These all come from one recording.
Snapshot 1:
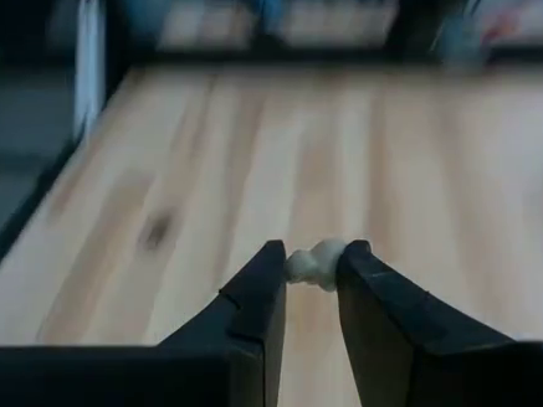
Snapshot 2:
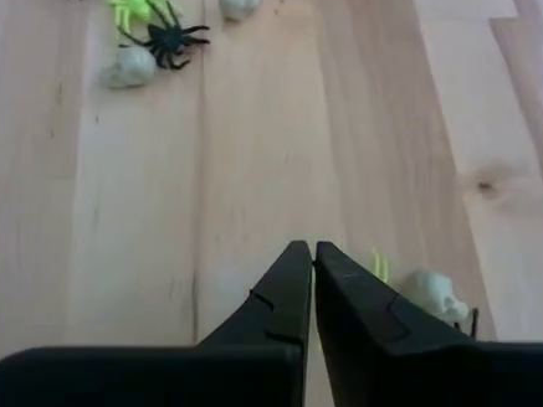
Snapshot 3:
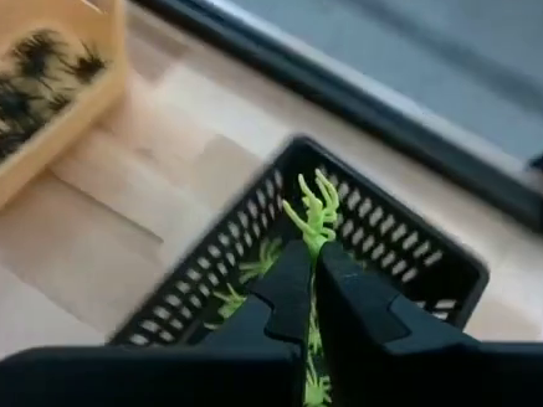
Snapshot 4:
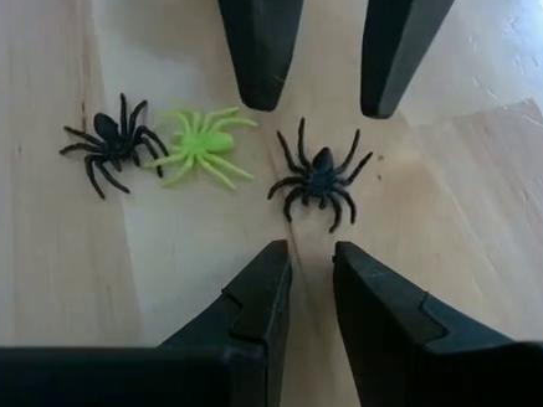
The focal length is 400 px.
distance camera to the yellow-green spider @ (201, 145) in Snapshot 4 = 12.0 cm
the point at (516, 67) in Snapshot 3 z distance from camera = 105.8 cm
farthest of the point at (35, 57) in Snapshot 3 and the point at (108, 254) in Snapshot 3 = the point at (35, 57) in Snapshot 3
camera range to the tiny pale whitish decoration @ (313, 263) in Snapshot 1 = 10.5 cm
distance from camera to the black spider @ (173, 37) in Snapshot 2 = 15.4 cm
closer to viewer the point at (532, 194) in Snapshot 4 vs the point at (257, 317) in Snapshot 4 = the point at (257, 317) in Snapshot 4
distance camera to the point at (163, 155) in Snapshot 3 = 24.7 cm
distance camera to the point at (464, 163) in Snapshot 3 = 25.0 cm
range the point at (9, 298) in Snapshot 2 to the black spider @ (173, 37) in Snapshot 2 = 10.6 cm
